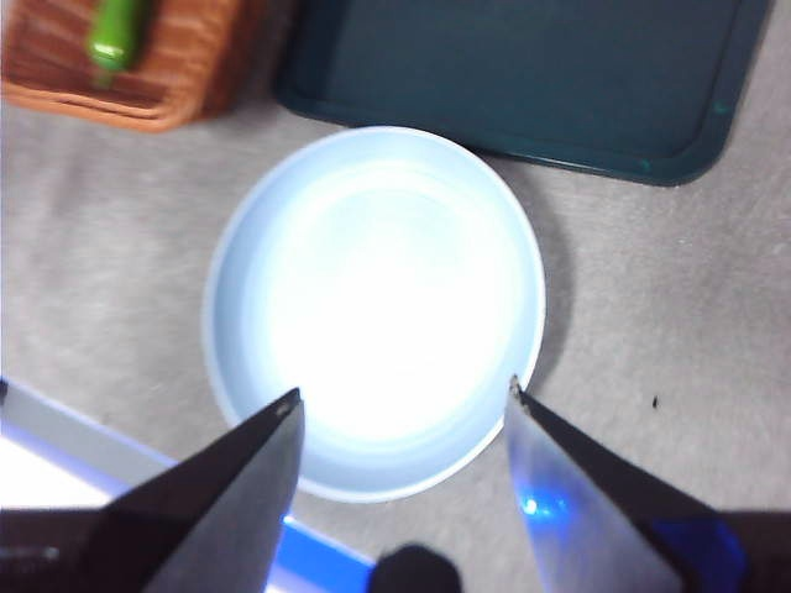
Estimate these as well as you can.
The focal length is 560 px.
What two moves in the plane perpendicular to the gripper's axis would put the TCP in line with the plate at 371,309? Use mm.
20 mm to the left, 53 mm down.
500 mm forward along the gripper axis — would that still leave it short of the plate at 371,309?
no
